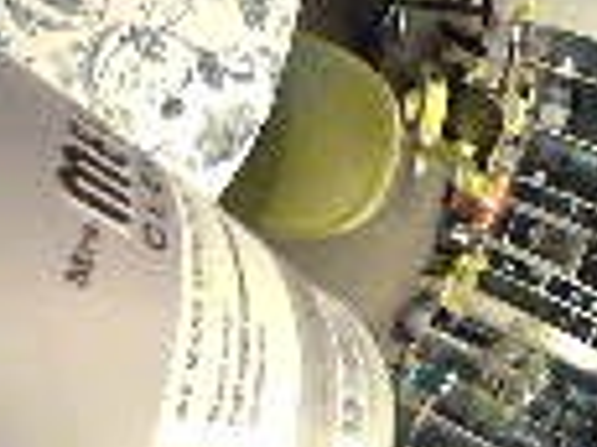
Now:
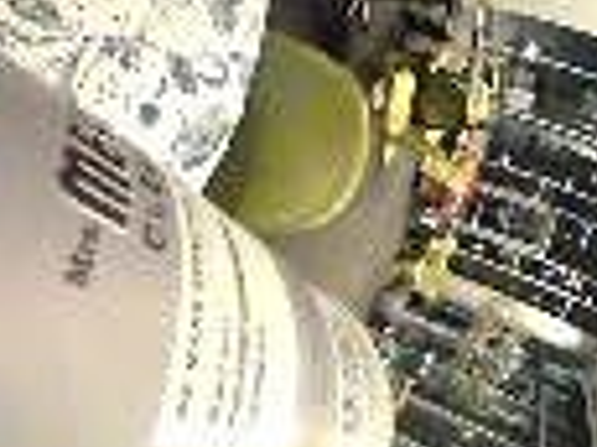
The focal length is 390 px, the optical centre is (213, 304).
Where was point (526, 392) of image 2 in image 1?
[550, 417]
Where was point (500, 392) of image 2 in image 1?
[524, 416]
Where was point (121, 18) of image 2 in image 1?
[147, 7]
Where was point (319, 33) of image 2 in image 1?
[353, 39]
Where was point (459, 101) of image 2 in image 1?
[493, 115]
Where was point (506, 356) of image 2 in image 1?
[530, 378]
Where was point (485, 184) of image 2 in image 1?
[517, 201]
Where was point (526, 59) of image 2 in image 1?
[562, 75]
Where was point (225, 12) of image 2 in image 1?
[256, 6]
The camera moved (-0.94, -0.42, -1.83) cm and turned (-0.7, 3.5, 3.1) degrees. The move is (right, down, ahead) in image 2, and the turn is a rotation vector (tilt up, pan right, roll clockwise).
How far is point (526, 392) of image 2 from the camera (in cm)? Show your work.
In image 1: (550, 417)
Lens distortion: too large to triangulate
Depth by eye ~ 343.7 cm
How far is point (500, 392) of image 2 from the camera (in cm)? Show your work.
In image 1: (524, 416)
Lens distortion: too large to triangulate
Depth by eye ~ 356.4 cm
